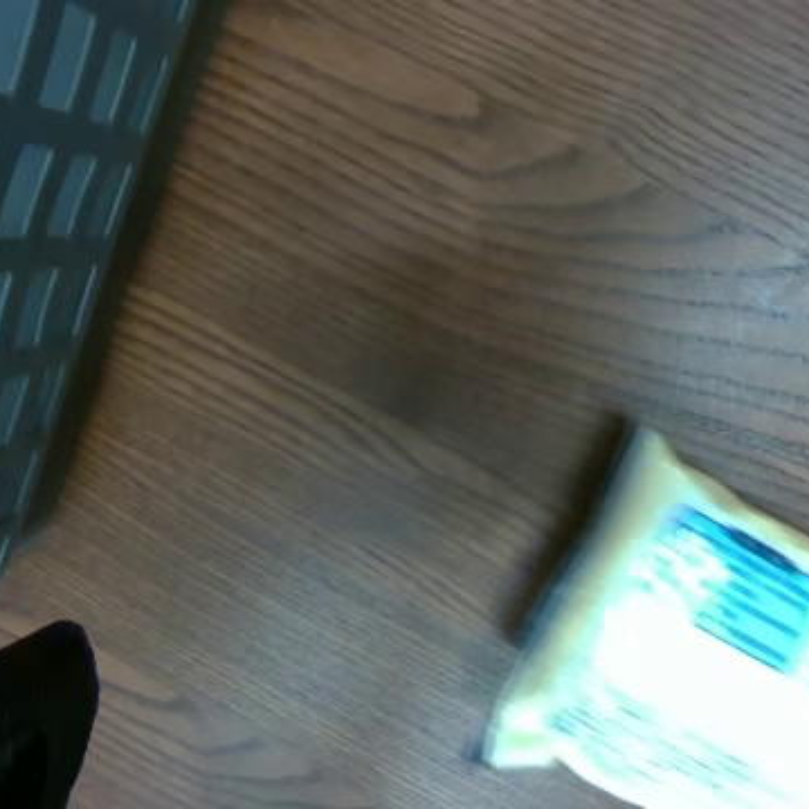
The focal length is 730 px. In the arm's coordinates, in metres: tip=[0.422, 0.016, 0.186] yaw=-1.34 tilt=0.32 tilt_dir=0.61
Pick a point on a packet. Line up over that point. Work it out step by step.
Packet: at (677, 688)
Where the gripper would land: (521, 417)
Offset right in the picture: about 0.066 m
Offset up in the picture: about -0.109 m
Picture right, in the arm's axes = (cos(yaw), sin(yaw)) = (cos(-1.34), sin(-1.34)) = (0.229, -0.973)
Picture up, in the arm's axes = (-sin(yaw), cos(yaw)) = (0.973, 0.229)
Move = offset right * picture right + offset up * picture up = 0.066 * (0.229, -0.973) + (-0.109) * (0.973, 0.229) = (-0.091, -0.089) m
Target = tip + move = (0.422, 0.016) + (-0.091, -0.089) = (0.331, -0.073) m
Length of the move = sqrt((-0.091)^2 + (-0.089)^2) = 0.127 m
Lined up before moving (within 0.02 m)? 0.127 >= 0.02, so no
